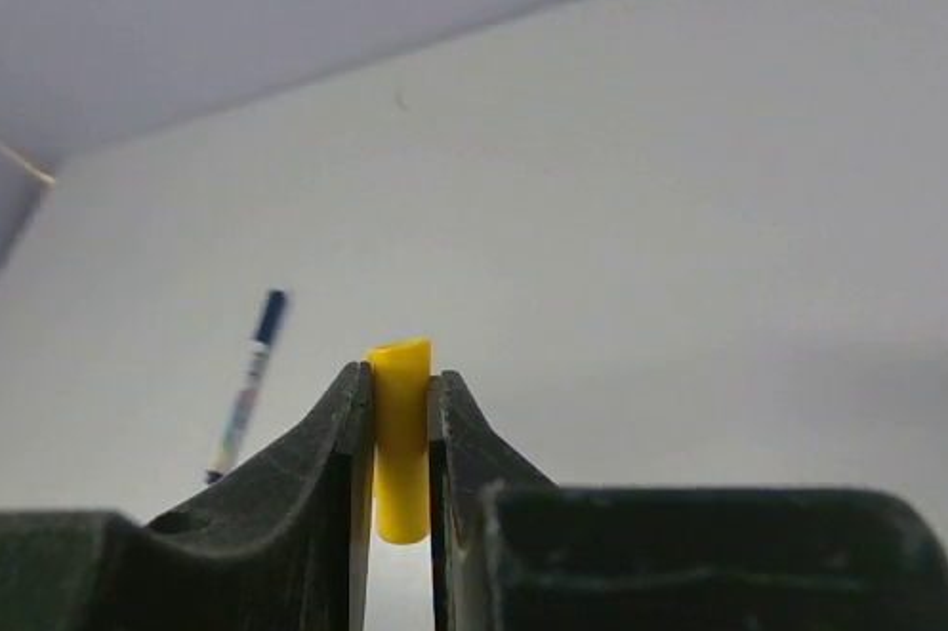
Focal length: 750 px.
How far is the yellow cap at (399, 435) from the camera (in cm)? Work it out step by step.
Actual size ≈ 4.2 cm
Edges: (399, 344), (399, 544)
Size in the image = 544 - 344 = 200 px
Distance from the camera = focal length × actual size / size in the image = 750 × 4.2 / 200 = 15.8 cm
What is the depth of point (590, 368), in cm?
38.7
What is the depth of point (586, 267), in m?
0.42
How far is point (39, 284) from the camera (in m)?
0.73
